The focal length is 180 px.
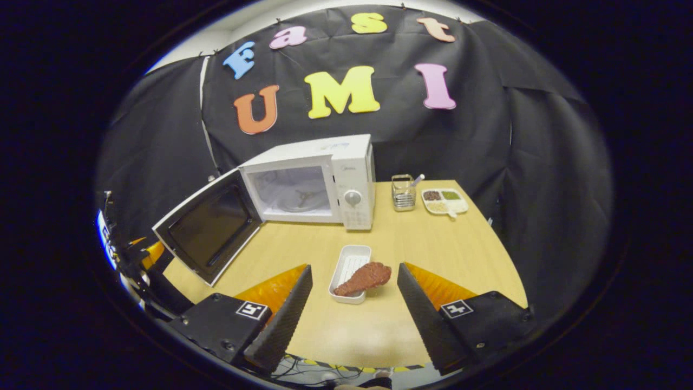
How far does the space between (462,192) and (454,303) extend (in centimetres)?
69.9

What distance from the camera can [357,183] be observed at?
418 millimetres

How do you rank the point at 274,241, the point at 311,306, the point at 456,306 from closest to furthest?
the point at 456,306, the point at 311,306, the point at 274,241

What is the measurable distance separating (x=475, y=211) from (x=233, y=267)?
83.0 cm

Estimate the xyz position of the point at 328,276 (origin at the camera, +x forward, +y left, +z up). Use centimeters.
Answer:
(37.1, 5.1, -20.7)

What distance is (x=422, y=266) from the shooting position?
0.36 m

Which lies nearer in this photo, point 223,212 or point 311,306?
point 311,306

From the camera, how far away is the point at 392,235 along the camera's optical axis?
476 mm

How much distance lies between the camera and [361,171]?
1.312ft

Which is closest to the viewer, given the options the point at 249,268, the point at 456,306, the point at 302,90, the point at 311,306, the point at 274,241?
the point at 456,306

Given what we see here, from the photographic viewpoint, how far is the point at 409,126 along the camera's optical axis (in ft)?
2.38

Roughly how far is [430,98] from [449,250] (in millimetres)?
753

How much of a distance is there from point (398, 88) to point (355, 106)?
24.3 cm

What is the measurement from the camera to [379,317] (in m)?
0.26

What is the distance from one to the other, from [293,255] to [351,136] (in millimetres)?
507

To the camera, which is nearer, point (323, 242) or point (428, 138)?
point (323, 242)

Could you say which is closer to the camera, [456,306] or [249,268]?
[456,306]

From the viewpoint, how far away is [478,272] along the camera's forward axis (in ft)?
0.94

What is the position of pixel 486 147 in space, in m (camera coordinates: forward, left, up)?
(0.664, -0.741, 0.321)

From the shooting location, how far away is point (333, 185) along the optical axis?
0.46 m

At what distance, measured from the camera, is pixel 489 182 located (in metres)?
0.76

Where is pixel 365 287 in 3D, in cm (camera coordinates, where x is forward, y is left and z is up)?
(27.6, -2.9, -18.2)

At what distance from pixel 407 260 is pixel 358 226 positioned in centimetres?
18.4
